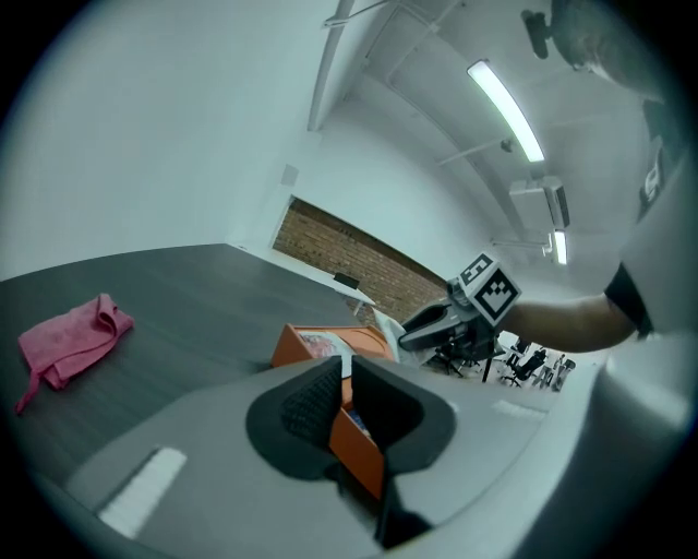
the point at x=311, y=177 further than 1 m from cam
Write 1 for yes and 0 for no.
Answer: 1
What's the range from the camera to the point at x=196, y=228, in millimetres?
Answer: 547 mm
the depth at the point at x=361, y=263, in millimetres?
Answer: 2132 mm
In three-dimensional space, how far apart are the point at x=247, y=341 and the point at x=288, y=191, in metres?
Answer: 1.673 m
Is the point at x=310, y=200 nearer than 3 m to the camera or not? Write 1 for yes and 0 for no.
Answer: 1
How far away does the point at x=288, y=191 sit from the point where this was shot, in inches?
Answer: 60.8 in
